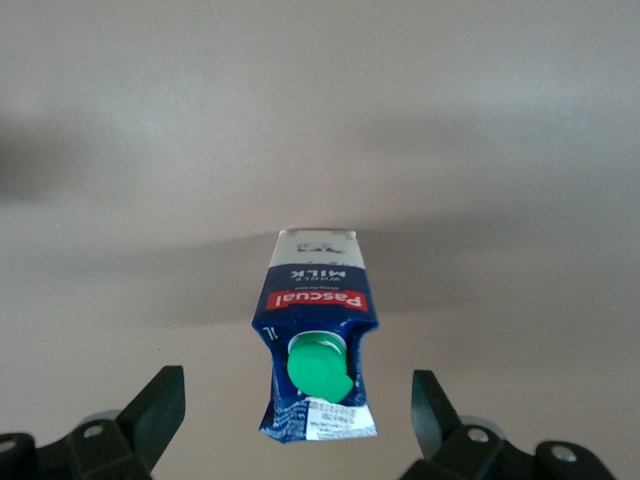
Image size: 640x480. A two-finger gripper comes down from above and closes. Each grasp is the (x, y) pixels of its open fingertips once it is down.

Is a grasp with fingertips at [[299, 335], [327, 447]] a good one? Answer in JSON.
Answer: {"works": false, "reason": "finger_hits_object"}

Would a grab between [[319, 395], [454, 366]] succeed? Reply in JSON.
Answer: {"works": false, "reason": "finger_hits_object"}

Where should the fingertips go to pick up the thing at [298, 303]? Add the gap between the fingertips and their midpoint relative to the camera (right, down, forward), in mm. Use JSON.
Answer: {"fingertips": [[253, 359], [379, 354]], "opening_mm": 73, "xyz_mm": [-4, 65, 223]}

